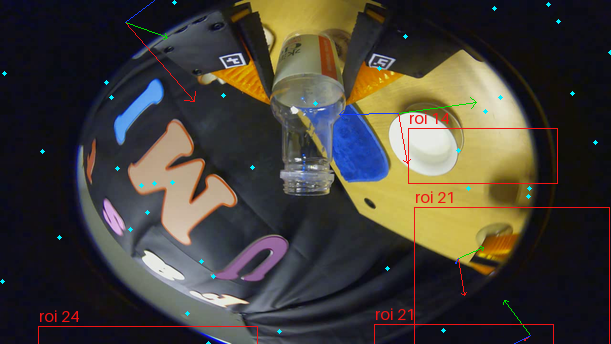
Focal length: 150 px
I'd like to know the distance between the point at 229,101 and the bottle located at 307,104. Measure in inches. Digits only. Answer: 16.2
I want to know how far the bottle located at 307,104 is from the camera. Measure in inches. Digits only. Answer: 4.0
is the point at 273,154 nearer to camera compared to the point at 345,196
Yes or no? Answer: Yes.
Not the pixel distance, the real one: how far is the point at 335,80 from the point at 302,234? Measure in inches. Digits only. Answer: 22.7
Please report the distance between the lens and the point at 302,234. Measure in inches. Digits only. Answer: 19.9
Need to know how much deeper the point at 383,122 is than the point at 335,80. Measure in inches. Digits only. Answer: 4.8
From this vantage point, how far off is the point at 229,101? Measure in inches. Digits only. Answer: 15.0
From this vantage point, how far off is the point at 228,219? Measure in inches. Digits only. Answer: 15.5
